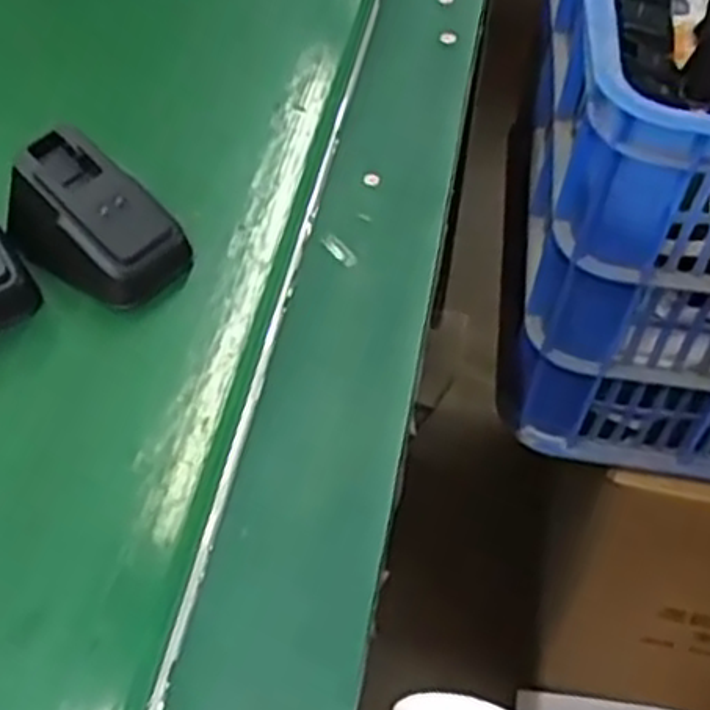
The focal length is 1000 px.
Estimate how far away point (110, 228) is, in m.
0.353
